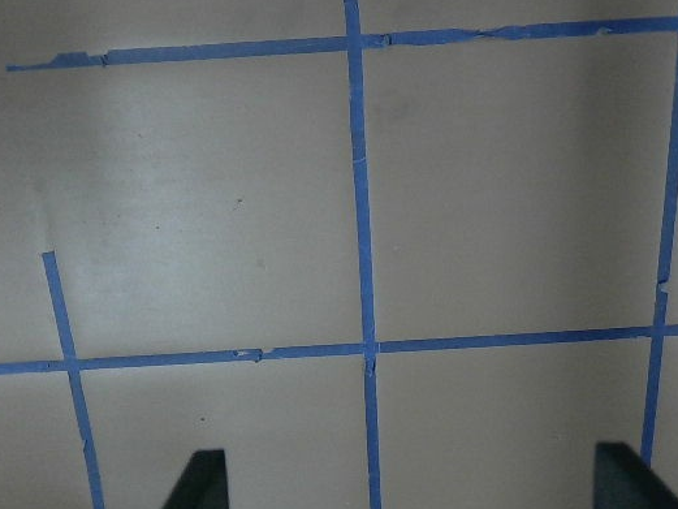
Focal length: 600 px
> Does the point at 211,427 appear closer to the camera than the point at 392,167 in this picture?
No
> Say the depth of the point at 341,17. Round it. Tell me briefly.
Approximately 42 cm.
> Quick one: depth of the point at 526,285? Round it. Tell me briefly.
Maybe 48 cm.
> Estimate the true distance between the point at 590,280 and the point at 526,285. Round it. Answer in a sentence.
It's about 5 cm.
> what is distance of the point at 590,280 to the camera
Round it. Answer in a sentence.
Its depth is about 48 cm.
